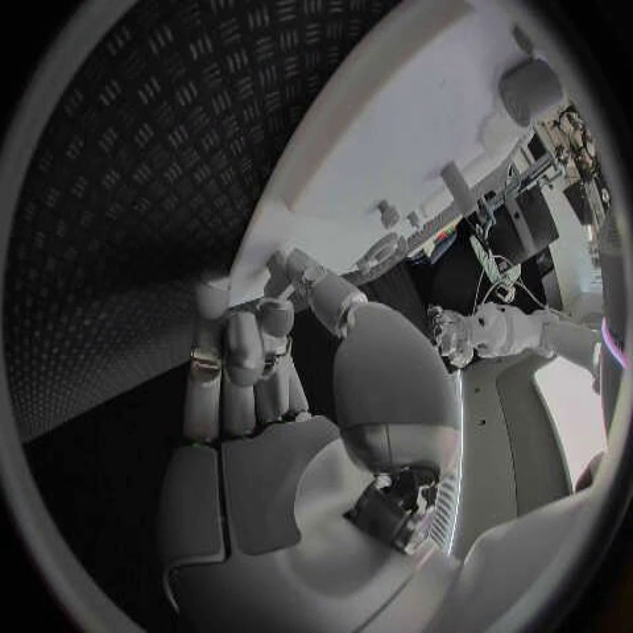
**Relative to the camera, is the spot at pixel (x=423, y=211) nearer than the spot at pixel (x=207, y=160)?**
No.

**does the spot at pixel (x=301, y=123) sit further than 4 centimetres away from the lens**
Yes.

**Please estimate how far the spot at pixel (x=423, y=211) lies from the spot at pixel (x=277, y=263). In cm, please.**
About 23.9 centimetres.

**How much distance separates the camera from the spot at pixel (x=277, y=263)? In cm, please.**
About 12.1 centimetres.

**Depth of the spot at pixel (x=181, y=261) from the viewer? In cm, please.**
About 8.1 centimetres.

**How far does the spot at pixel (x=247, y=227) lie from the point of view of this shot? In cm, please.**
About 9.2 centimetres.

